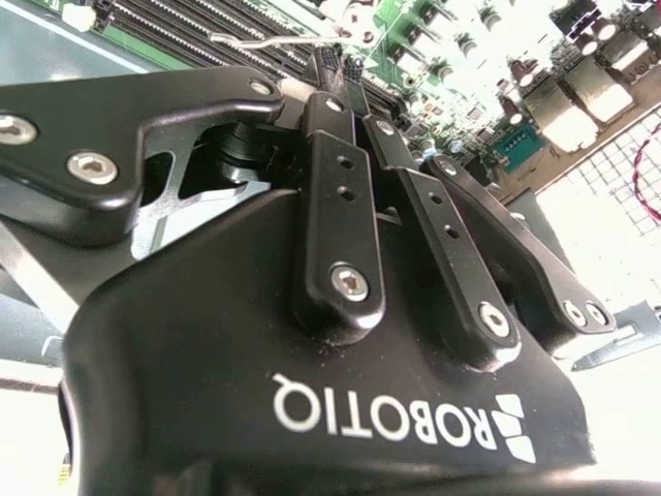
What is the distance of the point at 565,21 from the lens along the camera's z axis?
0.180 meters

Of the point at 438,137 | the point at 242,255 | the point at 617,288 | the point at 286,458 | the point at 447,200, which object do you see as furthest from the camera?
the point at 438,137

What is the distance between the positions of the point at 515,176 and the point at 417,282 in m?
0.173

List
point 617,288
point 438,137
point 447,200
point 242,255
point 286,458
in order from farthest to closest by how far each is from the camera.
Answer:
point 438,137 > point 617,288 > point 447,200 > point 242,255 > point 286,458

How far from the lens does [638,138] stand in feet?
0.603

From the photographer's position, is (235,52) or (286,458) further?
(235,52)

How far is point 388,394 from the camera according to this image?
0.067 m

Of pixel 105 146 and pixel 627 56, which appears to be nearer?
pixel 105 146

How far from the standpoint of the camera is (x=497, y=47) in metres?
0.191

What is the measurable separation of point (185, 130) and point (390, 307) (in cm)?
6.3

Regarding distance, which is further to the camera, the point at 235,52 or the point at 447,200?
the point at 235,52

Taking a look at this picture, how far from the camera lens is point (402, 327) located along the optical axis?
0.079m

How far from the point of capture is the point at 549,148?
0.716 ft

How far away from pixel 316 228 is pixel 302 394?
0.031m

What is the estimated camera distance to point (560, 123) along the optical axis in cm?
19.4

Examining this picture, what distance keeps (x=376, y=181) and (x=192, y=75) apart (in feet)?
0.186

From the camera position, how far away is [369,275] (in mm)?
75

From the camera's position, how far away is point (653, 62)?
0.609 ft

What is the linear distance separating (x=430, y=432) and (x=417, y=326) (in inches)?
0.83

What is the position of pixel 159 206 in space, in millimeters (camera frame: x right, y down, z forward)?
(-42, -10, 101)

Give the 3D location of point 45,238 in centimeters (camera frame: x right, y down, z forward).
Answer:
(-5.1, -0.2, 7.4)

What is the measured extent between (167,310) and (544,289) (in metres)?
0.088

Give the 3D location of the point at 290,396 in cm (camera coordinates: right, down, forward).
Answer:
(-0.5, 2.2, 6.0)
